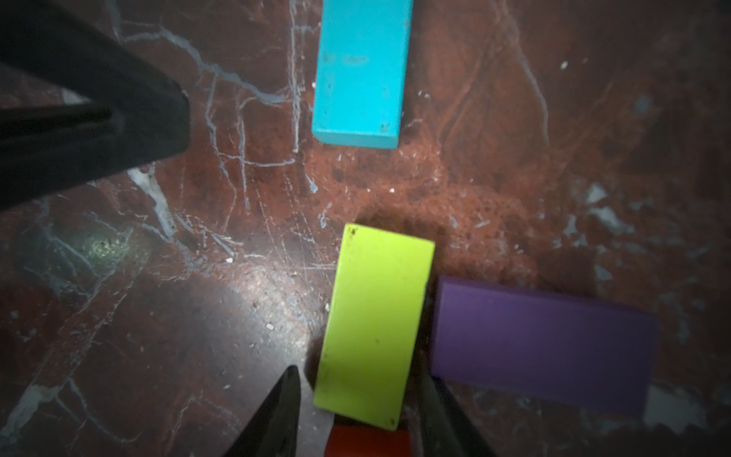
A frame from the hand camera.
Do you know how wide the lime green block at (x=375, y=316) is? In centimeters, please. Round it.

About 3 centimeters.

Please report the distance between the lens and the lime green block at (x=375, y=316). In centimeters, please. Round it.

The lime green block at (x=375, y=316) sits about 8 centimeters away.

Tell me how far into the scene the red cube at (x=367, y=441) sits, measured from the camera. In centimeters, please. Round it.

Estimated at 9 centimeters.

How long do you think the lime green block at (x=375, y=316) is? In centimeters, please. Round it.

Probably 6 centimeters.

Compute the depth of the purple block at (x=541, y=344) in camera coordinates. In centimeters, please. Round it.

Roughly 8 centimeters from the viewpoint.

